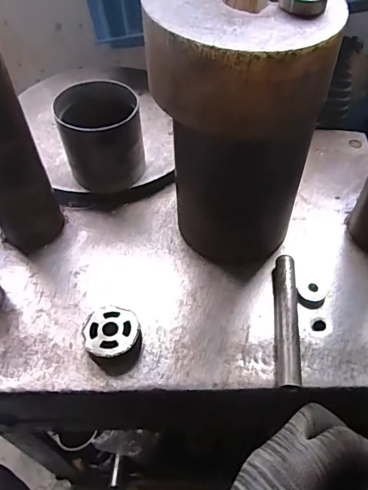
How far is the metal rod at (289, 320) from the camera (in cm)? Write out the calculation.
Edges: (283, 254), (289, 387)
True size ≈ 13.3 cm
Size in pixels = √((289 − 283)² + (387 − 254)²) = 133 px
Focal length ≈ 420 px
Distance = focal length × true size / size in pixels = 420 × 13.3 / 133 = 42.0 cm
